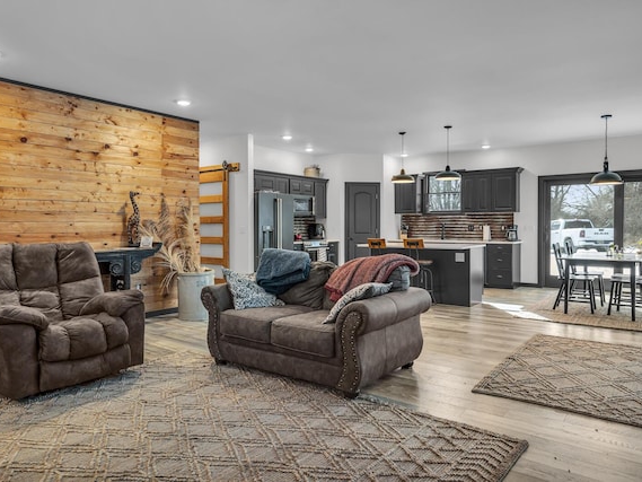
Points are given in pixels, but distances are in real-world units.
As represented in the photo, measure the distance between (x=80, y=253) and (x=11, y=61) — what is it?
1.85 metres

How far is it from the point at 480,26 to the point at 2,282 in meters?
4.15

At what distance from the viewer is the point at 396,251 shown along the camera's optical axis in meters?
7.66

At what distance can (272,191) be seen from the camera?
8546mm

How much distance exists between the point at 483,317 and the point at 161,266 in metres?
4.14

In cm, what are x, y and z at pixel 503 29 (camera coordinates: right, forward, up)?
(139, 376, 161)

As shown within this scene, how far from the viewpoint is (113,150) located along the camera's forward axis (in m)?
5.65

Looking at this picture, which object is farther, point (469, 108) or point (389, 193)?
point (389, 193)

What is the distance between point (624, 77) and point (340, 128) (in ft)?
12.1

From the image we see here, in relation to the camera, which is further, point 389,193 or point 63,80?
point 389,193

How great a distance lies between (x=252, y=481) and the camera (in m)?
2.24

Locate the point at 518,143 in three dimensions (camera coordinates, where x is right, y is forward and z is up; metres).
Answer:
(3.57, 8.93, 1.76)

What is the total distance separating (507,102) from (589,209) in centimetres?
402

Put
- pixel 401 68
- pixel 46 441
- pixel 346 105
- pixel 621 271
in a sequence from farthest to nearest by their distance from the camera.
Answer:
pixel 621 271 → pixel 346 105 → pixel 401 68 → pixel 46 441

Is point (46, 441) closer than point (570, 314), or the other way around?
point (46, 441)

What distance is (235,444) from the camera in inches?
103

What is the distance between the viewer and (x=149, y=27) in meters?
3.64

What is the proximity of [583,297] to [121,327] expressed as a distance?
6.75m

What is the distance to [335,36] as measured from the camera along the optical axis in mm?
3861

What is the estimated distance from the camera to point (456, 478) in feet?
7.49

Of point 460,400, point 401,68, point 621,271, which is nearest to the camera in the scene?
point 460,400

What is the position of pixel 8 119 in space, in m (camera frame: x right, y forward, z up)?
(-3.10, 4.77, 1.21)

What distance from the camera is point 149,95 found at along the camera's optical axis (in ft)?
17.8
